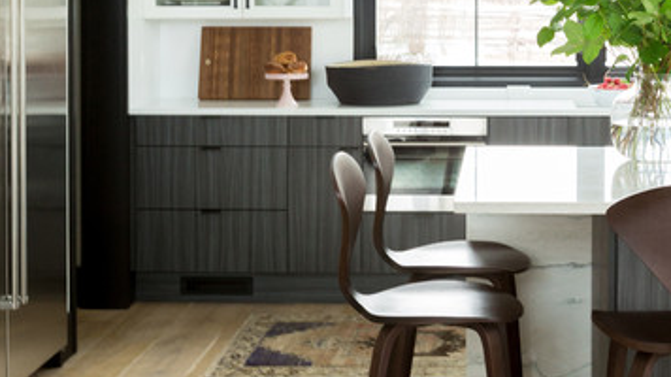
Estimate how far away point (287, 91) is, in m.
5.543
